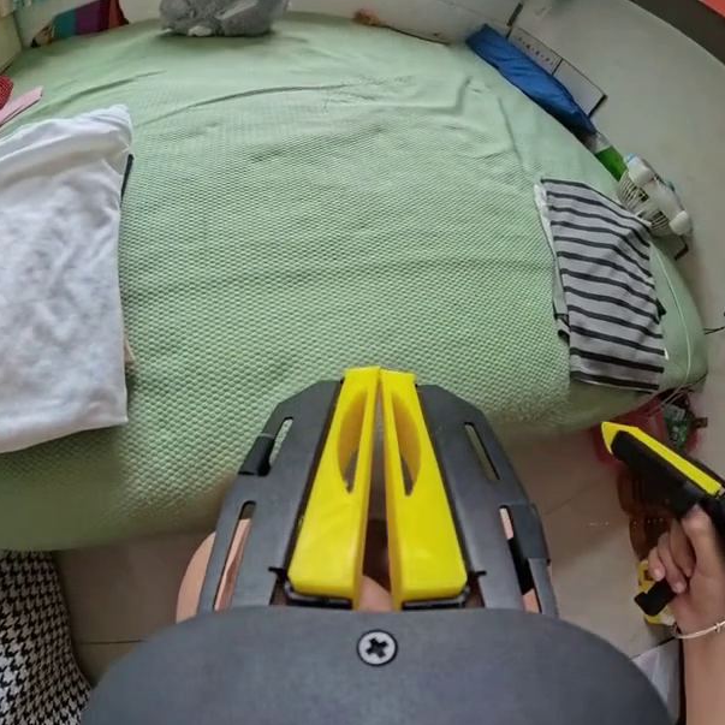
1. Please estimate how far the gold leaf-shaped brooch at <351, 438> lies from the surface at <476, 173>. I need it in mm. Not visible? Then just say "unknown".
unknown
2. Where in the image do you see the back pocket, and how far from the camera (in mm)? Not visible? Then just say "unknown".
unknown
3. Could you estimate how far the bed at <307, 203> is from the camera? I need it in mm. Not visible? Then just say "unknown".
531 millimetres
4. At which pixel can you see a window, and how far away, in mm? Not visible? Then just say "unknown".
unknown
